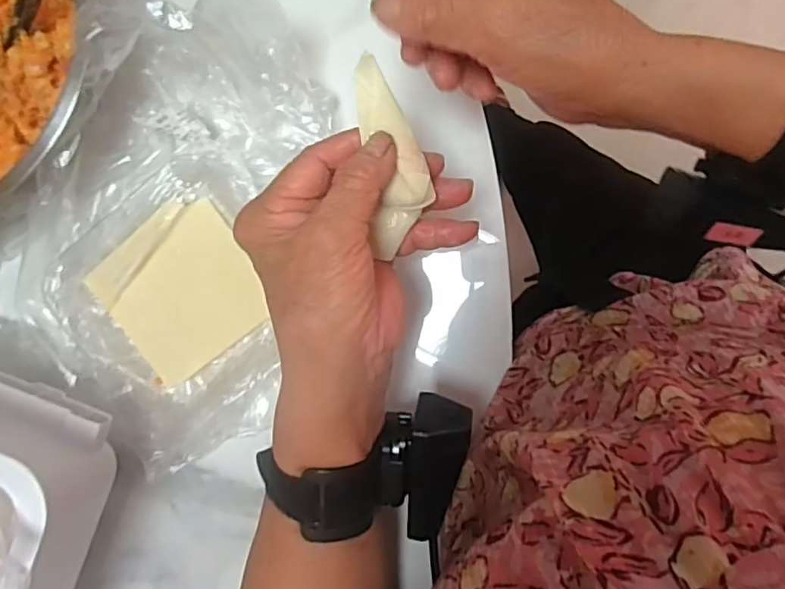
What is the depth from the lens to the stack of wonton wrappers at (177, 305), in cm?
36.5
